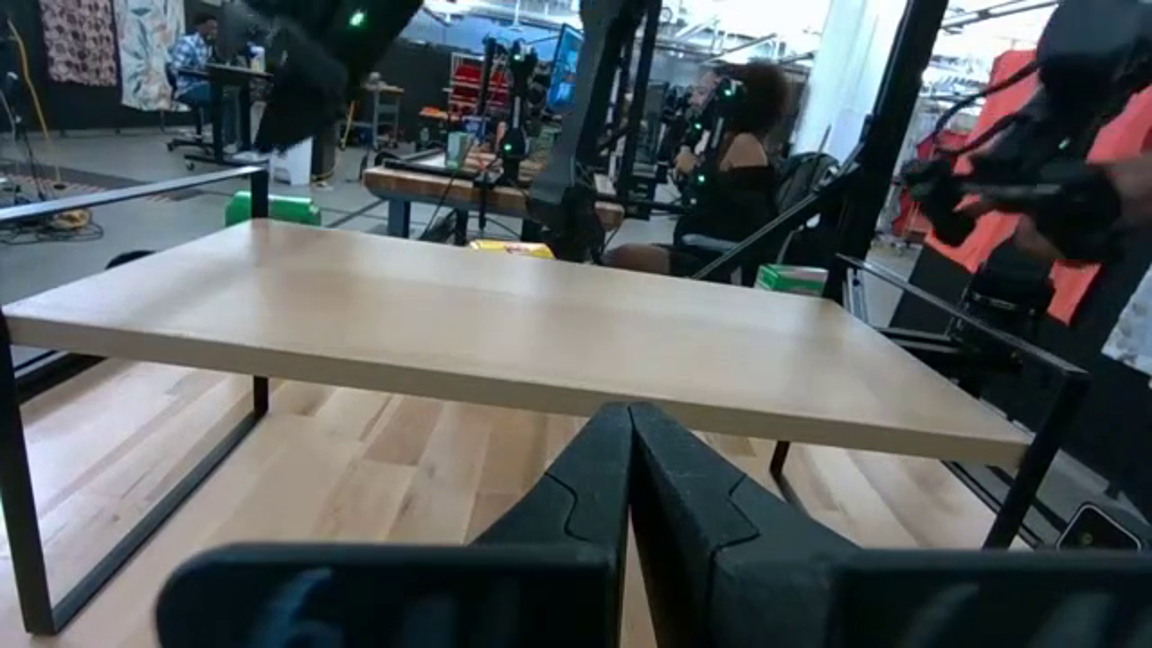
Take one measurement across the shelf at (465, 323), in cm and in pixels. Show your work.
Physical size ≈ 40.1 cm
Edges: (92, 276), (956, 387)
Size in the image = √((956 - 92)² + (387 - 276)²) = 871 px
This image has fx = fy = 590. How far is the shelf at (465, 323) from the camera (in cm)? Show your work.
Depth = focal length · physical size / size in the image = 590 · 40.1 / 871 = 27.2 cm
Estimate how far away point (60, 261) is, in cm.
309.8
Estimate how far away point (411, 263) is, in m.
0.340
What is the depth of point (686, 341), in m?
0.289
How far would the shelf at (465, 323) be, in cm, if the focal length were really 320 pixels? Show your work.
Depth = focal length · physical size / size in the image = 320 · 40.1 / 871 = 14.7 cm
